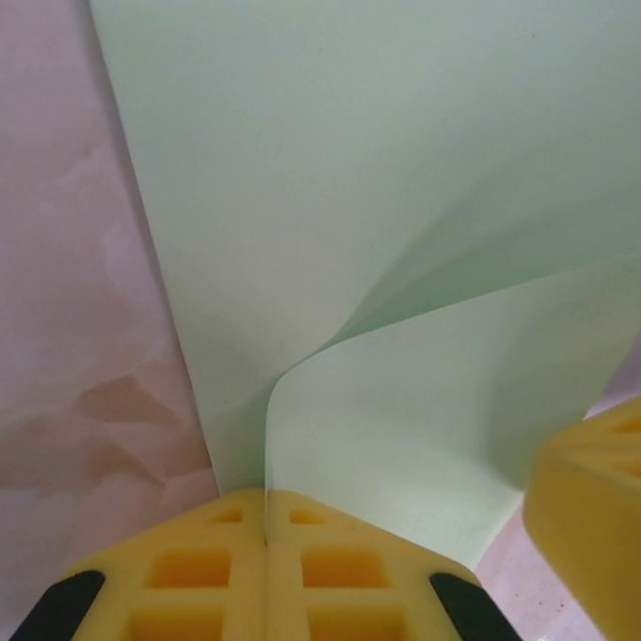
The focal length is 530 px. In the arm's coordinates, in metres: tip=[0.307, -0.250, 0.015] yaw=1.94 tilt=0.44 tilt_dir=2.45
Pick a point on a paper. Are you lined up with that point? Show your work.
Paper: at (406, 199)
Spot straight below the gripper: (266, 514)
Offset right in the picture ≈ 0.024 m
Offset up in the picture ≈ 0.055 m
Picture right, in the arm's axes = (cos(yaw), sin(yaw)) = (cos(1.94), sin(1.94)) = (-0.361, 0.933)
Picture up, in the arm's axes = (-sin(yaw), cos(yaw)) = (-0.933, -0.361)
Move = offset right · picture right + offset up · picture up = 0.024 · (-0.361, 0.933) + 0.055 · (-0.933, -0.361) = (-0.060, 0.003) m
Goal = tip + move = (0.307, -0.250) + (-0.060, 0.003) = (0.247, -0.247) m
Length of the move = √((-0.060)² + 0.003²) = 0.060 m
Lined up (within 0.02 m)? 0.060 ≥ 0.02, so no
